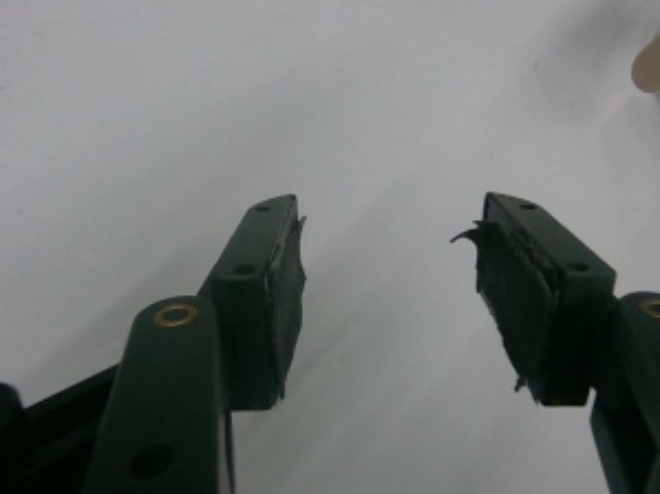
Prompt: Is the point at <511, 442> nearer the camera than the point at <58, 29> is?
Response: Yes.

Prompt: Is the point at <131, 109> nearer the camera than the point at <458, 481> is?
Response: No.

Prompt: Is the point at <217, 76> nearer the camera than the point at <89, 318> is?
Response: No.

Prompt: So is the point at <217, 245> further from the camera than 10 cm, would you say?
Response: Yes.

